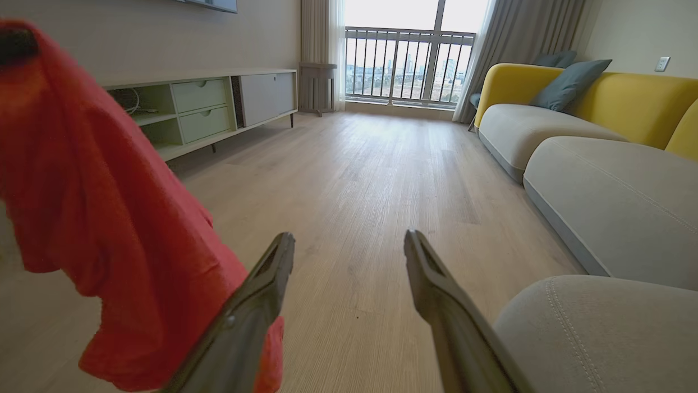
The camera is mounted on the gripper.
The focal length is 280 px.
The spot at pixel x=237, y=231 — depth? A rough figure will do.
Approx. 108 cm
